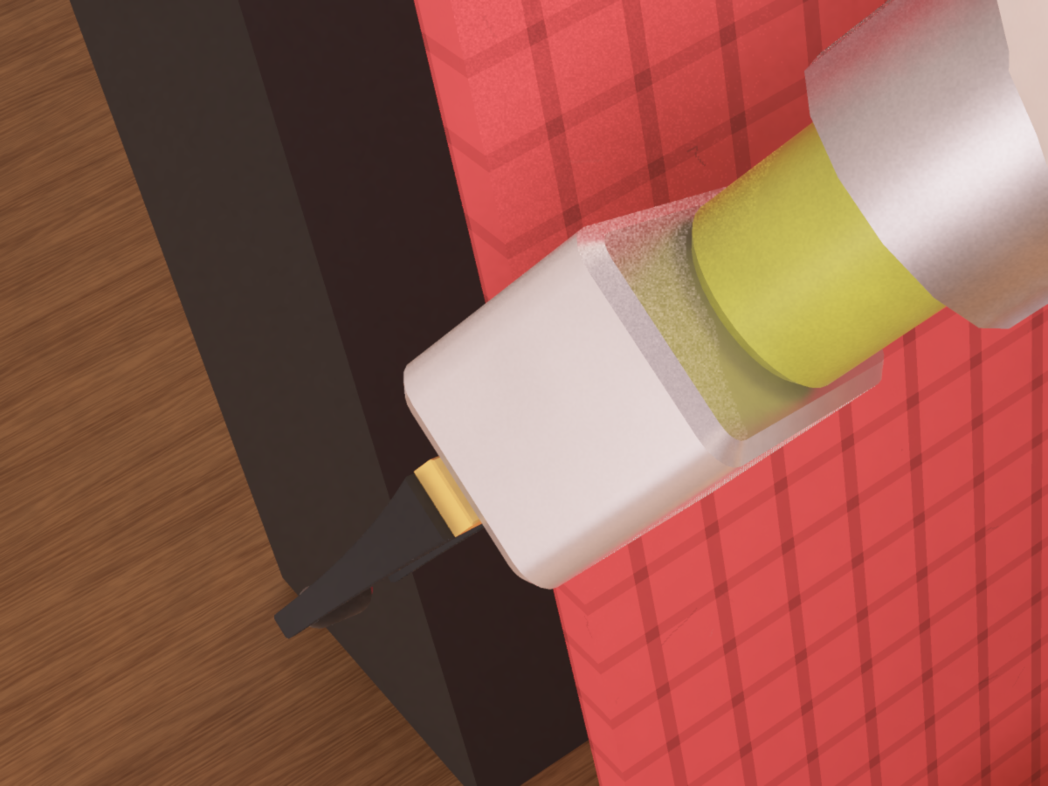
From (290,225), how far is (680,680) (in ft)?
2.610

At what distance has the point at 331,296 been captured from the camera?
1409mm

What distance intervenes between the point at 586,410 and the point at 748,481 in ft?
0.816

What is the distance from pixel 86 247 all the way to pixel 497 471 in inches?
89.51

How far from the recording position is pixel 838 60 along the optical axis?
1.266 ft

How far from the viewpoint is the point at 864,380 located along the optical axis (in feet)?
1.473

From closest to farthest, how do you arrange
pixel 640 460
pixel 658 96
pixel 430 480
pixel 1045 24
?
pixel 1045 24
pixel 640 460
pixel 430 480
pixel 658 96

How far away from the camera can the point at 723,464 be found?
0.384 metres

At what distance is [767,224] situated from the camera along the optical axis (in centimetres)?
39.8

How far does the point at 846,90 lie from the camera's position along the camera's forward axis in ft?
1.240

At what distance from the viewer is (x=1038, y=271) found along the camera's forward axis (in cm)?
37.6

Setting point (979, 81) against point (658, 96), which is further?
point (658, 96)

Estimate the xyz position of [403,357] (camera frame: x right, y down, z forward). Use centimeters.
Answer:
(-9.1, -2.6, 147.7)

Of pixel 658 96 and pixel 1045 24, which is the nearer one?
pixel 1045 24

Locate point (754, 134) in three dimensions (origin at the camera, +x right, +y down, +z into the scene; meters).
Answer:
(0.065, -0.073, 0.555)

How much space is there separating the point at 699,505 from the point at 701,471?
24.1cm

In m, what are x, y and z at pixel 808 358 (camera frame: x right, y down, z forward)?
(0.058, -0.007, 0.405)

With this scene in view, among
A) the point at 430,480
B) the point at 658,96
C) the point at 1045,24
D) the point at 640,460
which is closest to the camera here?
the point at 1045,24

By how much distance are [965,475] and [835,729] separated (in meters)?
0.110

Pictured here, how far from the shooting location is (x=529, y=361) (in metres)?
0.396

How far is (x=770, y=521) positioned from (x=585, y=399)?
0.886 ft

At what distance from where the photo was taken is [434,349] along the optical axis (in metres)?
0.411

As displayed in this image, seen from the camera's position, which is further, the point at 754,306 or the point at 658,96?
the point at 658,96
